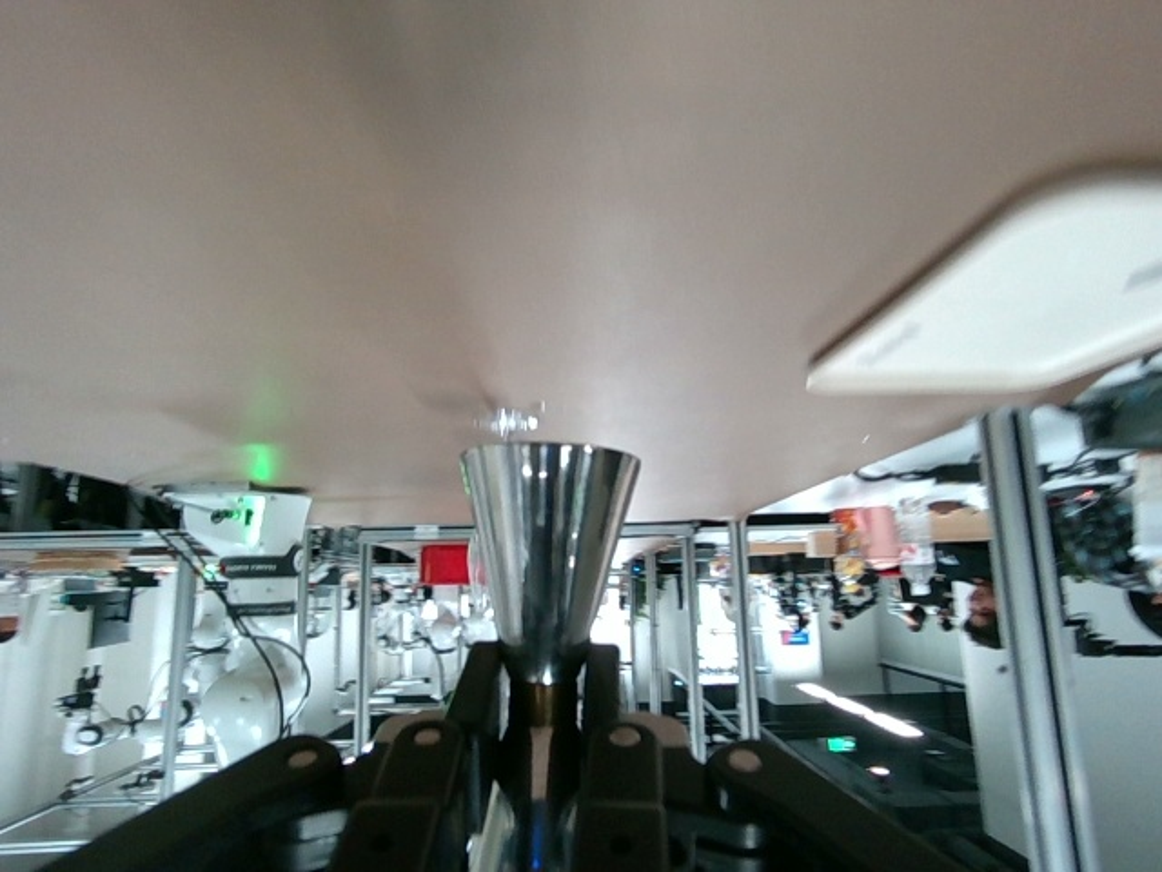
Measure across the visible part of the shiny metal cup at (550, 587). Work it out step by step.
Physical span ≈ 4.8 cm
Edges: (550, 444), (550, 683)
Span in pixels = 683 - 444 = 239 px
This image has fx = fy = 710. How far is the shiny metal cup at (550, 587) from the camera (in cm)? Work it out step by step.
Distance = focal length · physical span / span in pixels = 710 · 4.8 / 239 = 14.3 cm
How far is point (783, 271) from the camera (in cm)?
40.1
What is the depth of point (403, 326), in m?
0.47
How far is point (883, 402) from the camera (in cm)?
70.6
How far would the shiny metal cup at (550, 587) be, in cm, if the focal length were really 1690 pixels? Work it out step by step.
Distance = focal length · physical span / span in pixels = 1690 · 4.8 / 239 = 33.9 cm
